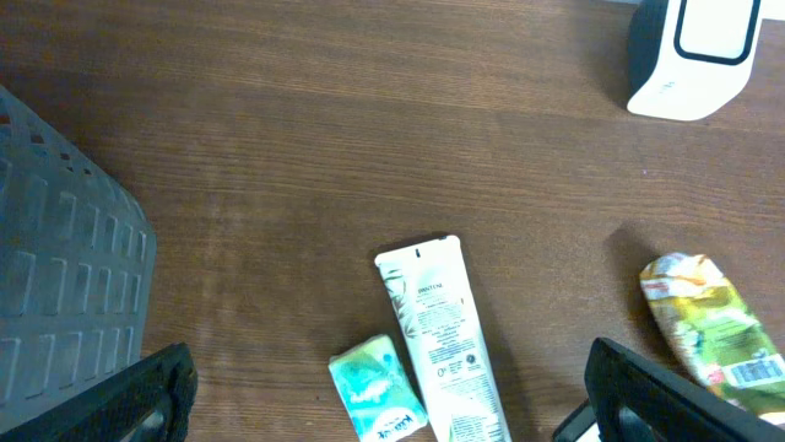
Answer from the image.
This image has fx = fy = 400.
How far do I shift left or right to line up with the white tube @ (423, 268)? Answer: I'd say 2.5 cm right.
Before grasping, in my camera's picture, do I need to go up or down to point straight at the small teal packet? Answer: Down.
Distance from the end of the fingers to the grey basket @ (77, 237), please. Answer: I'd put it at 21.0 cm.
